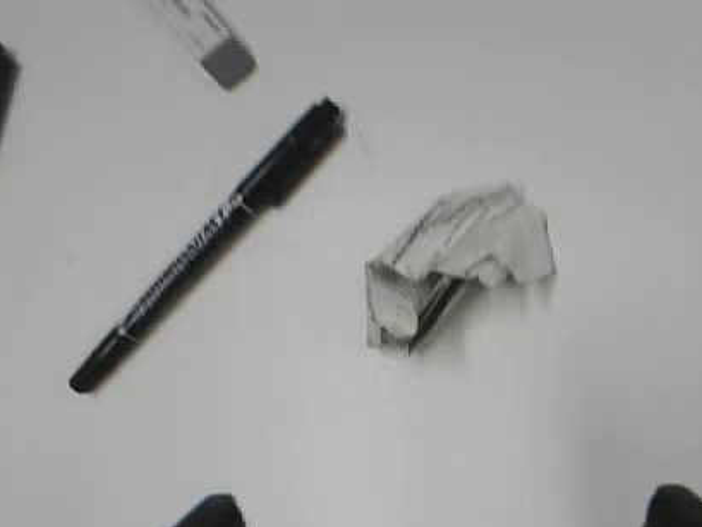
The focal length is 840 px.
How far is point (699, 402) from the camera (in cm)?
27.8
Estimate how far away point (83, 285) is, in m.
0.313
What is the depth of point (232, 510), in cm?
11.2
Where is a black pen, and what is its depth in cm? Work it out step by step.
Pixel: (266, 187)
Edges: (77, 391), (339, 109)
Size in pixels = sqrt((339 - 77)^2 + (391 - 109)^2) = 385 px
True size: about 13.6 cm
Depth = focal length * true size / size in pixels = 840 * 13.6 / 385 = 29.7 cm
